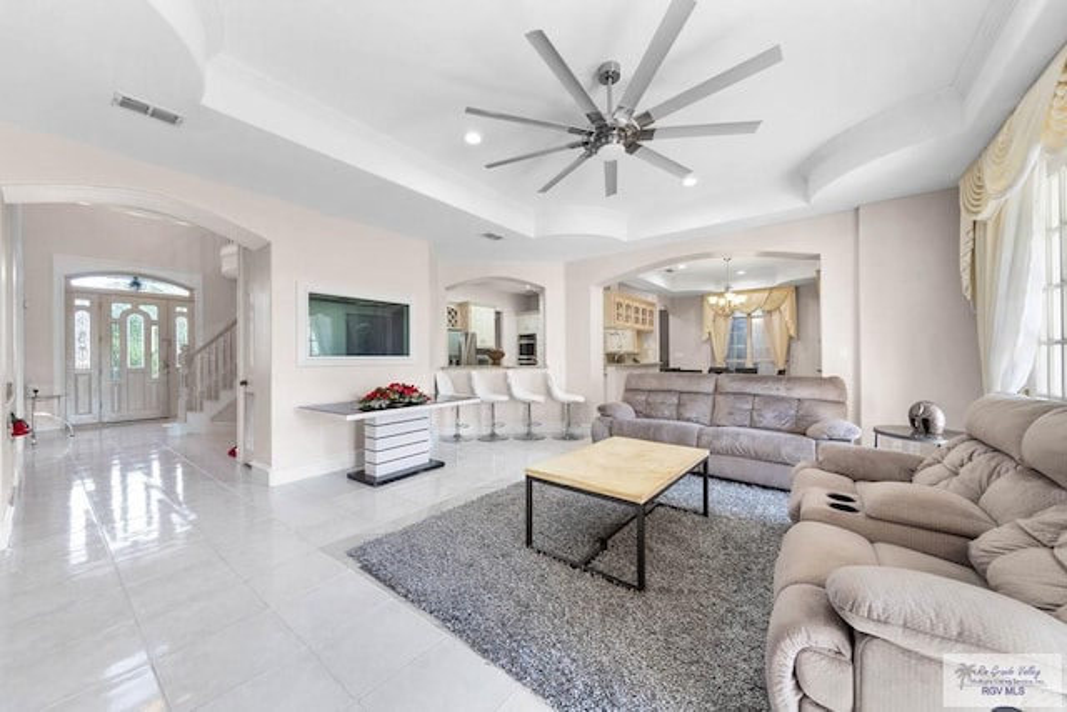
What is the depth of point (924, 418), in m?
2.82
